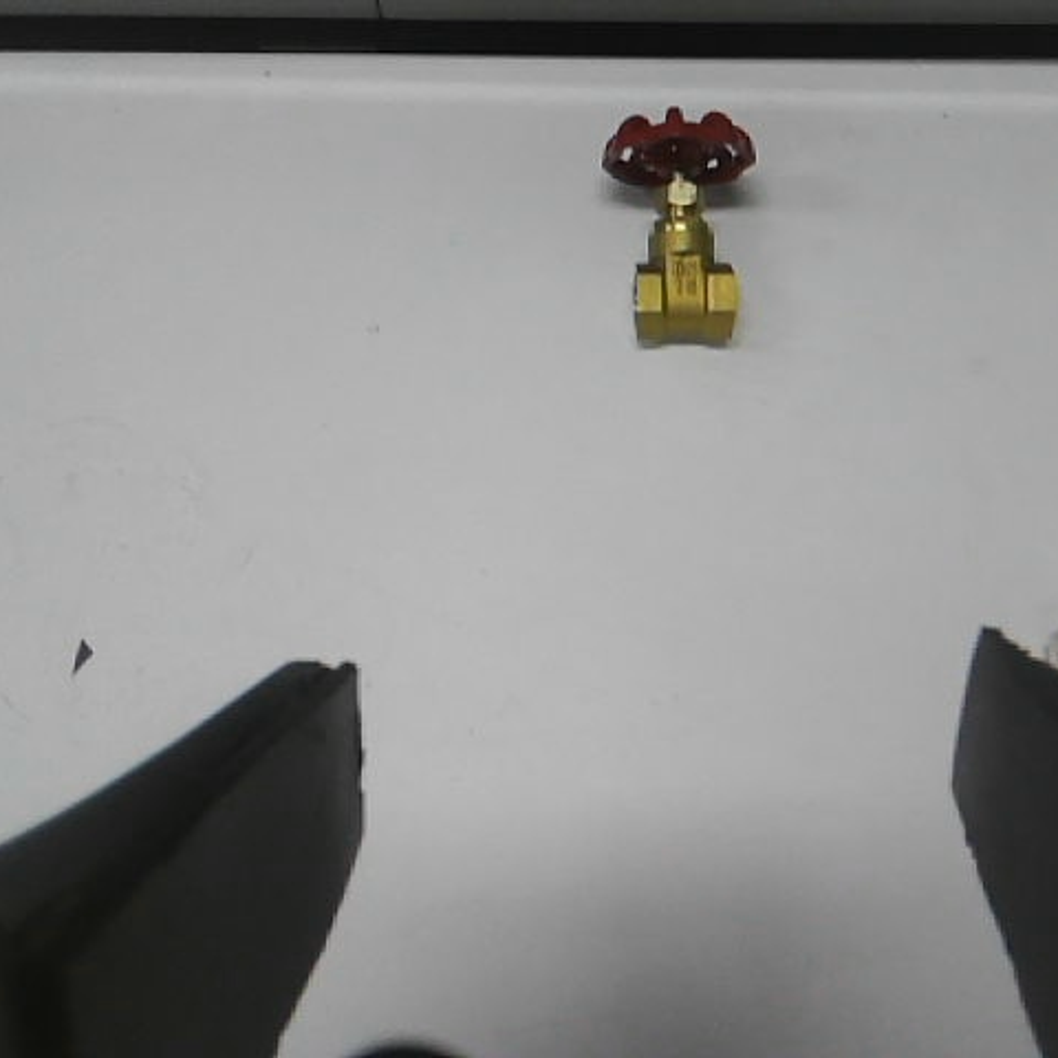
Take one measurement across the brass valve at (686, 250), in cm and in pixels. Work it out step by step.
Actual size ≈ 5.4 cm
Edge pixels: (686, 179), (686, 340)
Apparent size = 340 − 179 = 161 px
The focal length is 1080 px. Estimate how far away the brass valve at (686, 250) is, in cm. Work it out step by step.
Depth = focal length × actual size / apparent size = 1080 × 5.4 / 161 = 36.2 cm
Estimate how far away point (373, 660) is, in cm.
33.7
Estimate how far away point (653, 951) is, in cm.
31.4
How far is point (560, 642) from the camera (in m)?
0.343
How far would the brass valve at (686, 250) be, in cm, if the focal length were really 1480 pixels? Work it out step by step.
Depth = focal length × actual size / apparent size = 1480 × 5.4 / 161 = 49.6 cm
